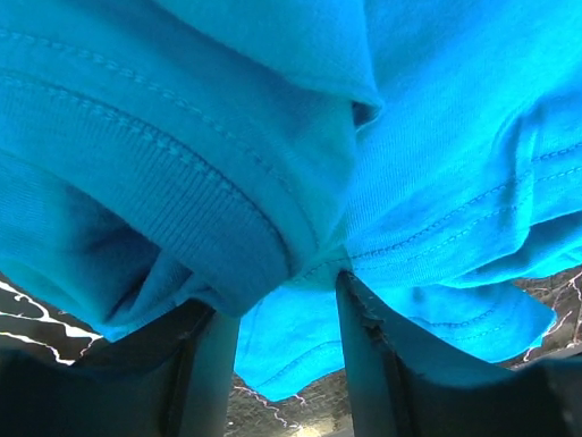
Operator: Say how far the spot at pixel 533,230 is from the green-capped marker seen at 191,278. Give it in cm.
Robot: green-capped marker not visible
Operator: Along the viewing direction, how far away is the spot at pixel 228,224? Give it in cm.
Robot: 9.1cm
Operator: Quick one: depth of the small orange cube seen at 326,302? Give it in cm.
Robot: not in this picture
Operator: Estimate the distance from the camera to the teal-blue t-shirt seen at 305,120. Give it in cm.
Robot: 9.0cm
